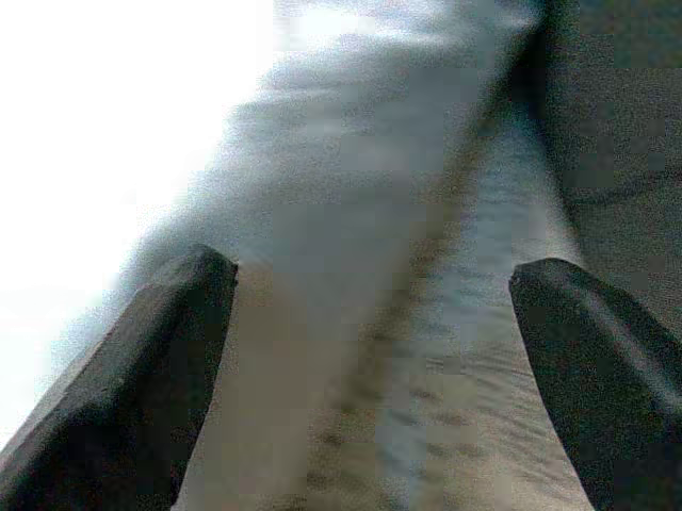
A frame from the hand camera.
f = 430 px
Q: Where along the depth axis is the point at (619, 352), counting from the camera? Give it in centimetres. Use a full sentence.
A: Seen from the camera, the point at (619, 352) lies at a depth of 6.5 centimetres.
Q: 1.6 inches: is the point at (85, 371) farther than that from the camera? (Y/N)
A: Y
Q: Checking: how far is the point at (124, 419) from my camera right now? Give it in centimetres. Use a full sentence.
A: Along the camera's viewing axis, the point at (124, 419) is 5.8 centimetres out.
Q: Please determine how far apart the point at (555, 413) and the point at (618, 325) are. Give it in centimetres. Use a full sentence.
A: A straight line from the point at (555, 413) to the point at (618, 325) would be 2.5 centimetres long.
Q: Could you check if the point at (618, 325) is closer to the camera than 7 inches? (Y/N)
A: Y
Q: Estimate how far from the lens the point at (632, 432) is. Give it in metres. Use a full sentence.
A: In this image, the depth of the point at (632, 432) is roughly 0.061 metres.
